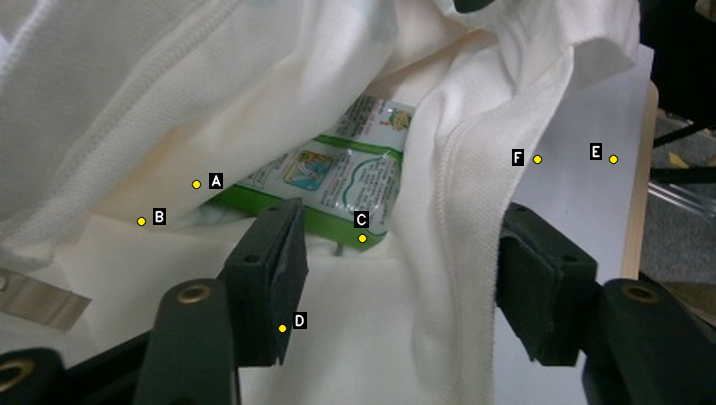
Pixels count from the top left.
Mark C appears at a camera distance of 0.20 m.
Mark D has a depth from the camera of 0.08 m.
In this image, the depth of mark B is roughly 0.17 m.
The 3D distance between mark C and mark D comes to 0.12 m.
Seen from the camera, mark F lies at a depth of 0.28 m.
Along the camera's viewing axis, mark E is 0.30 m out.
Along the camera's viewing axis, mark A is 0.16 m out.
